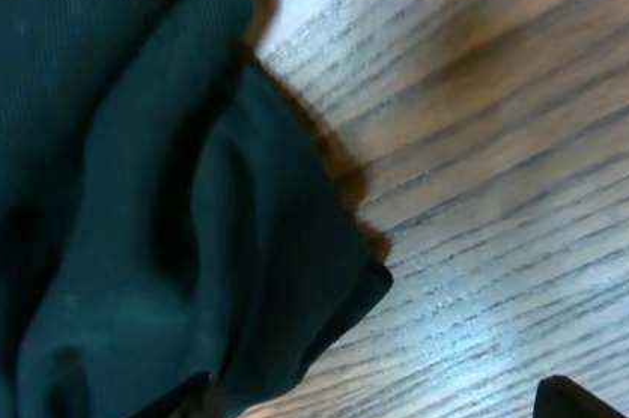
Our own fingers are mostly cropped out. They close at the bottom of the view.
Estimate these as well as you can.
You're trying to reach the fabric at pixel (136, 248). Move left or right?
=> Left for the fabric at pixel (136, 248).
What distance along the pointing axis separates the jaws from the fabric at pixel (136, 248)? Answer in centimeters.
=> The fabric at pixel (136, 248): 1.8 centimetres.
